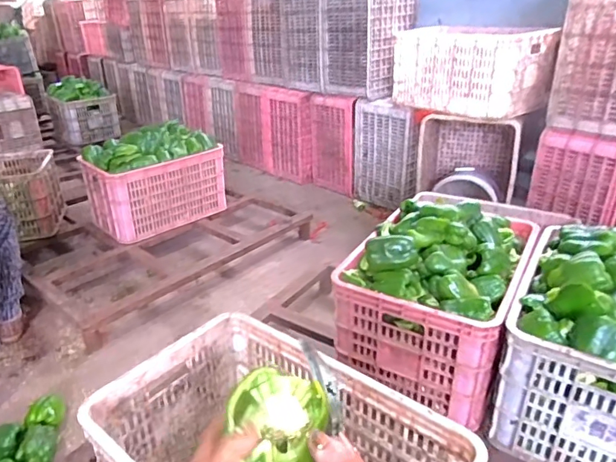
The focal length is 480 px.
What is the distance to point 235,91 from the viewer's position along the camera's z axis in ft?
8.04

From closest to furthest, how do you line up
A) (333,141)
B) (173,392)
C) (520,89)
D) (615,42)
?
(173,392)
(615,42)
(520,89)
(333,141)

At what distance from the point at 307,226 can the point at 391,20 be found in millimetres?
808

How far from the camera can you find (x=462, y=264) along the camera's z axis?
993mm

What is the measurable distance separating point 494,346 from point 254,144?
1783 millimetres

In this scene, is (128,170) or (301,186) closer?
(128,170)

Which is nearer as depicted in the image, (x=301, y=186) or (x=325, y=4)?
(x=325, y=4)

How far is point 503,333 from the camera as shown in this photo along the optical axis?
89.7cm

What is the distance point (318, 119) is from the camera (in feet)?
6.90

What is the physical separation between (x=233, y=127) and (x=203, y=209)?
83.5 centimetres

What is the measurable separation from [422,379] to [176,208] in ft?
3.77

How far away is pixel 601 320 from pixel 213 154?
1.36 metres

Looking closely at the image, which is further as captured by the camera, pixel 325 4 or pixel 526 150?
pixel 325 4

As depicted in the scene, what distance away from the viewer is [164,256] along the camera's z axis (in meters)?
1.86

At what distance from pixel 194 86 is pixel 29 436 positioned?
208.2 centimetres

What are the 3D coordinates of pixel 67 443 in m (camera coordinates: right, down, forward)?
(-0.578, 0.509, 1.099)

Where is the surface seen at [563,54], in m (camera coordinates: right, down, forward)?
(0.665, -0.465, 1.333)

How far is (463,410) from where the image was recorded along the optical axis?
98.6 centimetres

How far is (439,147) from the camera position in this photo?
5.991ft

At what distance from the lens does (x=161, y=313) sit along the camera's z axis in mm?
1545

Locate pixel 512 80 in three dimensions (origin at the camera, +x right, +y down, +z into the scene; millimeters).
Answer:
(587, -437, 1456)

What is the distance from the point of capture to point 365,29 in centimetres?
180.2

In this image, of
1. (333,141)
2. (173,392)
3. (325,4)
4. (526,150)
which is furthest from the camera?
(333,141)
